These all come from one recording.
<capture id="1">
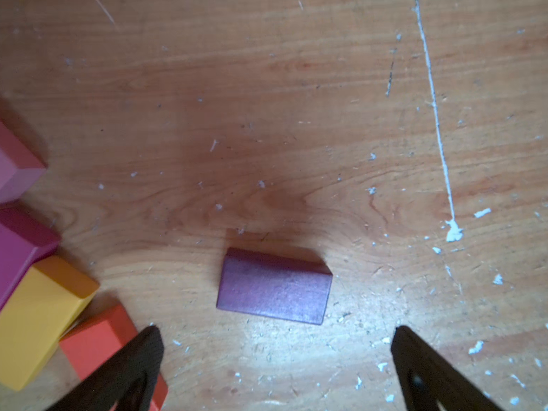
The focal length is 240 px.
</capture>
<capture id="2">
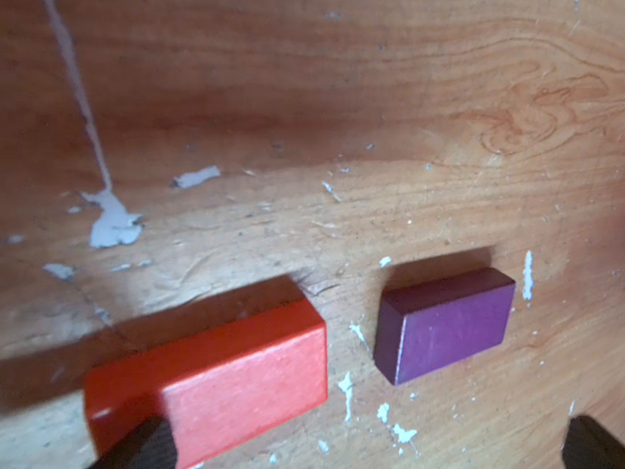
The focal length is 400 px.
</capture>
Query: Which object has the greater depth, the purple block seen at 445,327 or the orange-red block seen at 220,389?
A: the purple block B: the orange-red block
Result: A
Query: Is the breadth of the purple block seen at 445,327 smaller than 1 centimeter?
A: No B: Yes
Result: A
